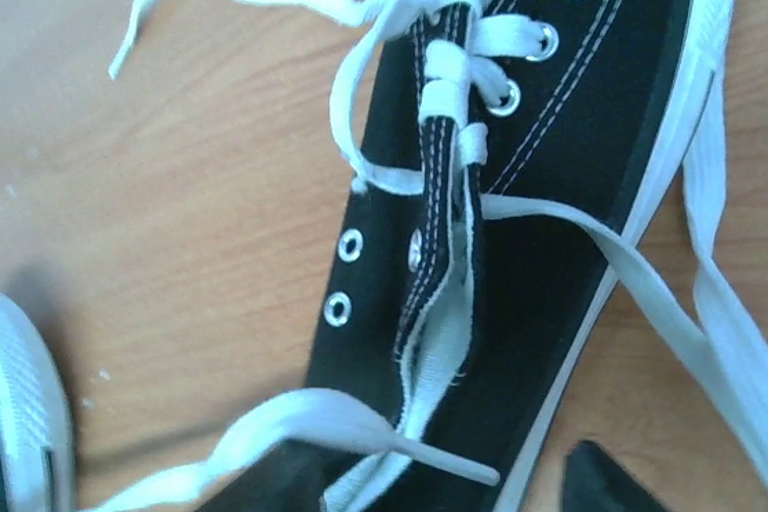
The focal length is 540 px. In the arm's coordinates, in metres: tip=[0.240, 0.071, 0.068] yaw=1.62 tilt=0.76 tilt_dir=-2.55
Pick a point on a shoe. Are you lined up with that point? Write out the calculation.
Shoe: pixel (36, 487)
Spot straight below the gripper: (511, 446)
Gap right in the image ≈ -0.202 m
Gap up in the image ≈ -0.029 m
Image right, in the arm's axes = (cos(yaw), sin(yaw)) = (cos(1.62), sin(1.62)) = (-0.049, 0.999)
Image up, in the arm's axes = (-sin(yaw), cos(yaw)) = (-0.999, -0.049)
Move = gap right · image right + gap up · image up = -0.202 · (-0.049, 0.999) + (-0.029) · (-0.999, -0.049) = (0.039, -0.200) m
Goal = tip + move = (0.240, 0.071) + (0.039, -0.200) = (0.279, -0.129) m
Distance to move = √(0.039² + (-0.200)²) = 0.204 m
Lined up (within 0.02 m)? 0.204 ≥ 0.02, so no
